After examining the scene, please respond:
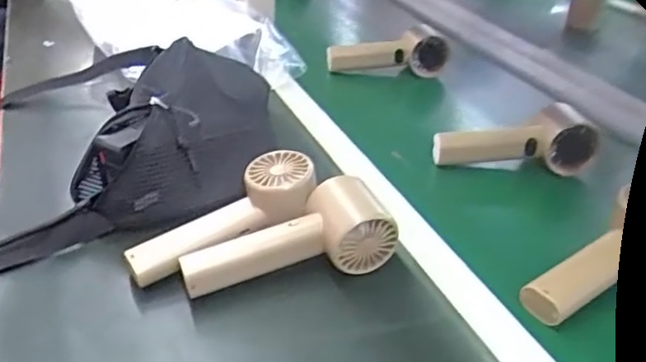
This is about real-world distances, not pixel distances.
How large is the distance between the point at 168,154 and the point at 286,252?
13.7 cm

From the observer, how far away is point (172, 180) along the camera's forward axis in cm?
52.3

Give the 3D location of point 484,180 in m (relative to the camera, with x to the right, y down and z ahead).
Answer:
(0.163, 0.000, 0.634)

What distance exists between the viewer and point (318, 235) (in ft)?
1.55

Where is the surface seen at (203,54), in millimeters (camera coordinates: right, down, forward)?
(-133, -140, 694)

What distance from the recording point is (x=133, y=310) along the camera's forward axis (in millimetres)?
457

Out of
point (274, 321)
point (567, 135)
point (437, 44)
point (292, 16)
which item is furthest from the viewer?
point (292, 16)

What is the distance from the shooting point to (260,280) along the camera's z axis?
475 millimetres

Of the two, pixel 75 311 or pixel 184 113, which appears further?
pixel 184 113

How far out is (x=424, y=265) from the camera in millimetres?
486

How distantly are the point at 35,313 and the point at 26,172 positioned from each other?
377 mm

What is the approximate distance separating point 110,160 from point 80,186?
0.115ft

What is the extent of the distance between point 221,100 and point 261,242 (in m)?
0.19

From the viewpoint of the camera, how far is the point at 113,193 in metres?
0.52

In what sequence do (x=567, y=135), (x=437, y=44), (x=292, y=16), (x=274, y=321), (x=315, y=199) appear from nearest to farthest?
1. (x=274, y=321)
2. (x=315, y=199)
3. (x=567, y=135)
4. (x=437, y=44)
5. (x=292, y=16)

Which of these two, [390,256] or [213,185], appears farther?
[213,185]

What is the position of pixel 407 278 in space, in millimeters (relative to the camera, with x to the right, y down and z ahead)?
(64, 74, 475)

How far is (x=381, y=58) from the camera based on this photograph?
2.711ft

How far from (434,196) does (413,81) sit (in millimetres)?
255

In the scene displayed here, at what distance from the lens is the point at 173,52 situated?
2.231 ft

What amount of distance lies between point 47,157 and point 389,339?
530mm

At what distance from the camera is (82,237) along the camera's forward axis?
1.685 feet

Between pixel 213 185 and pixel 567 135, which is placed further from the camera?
pixel 567 135
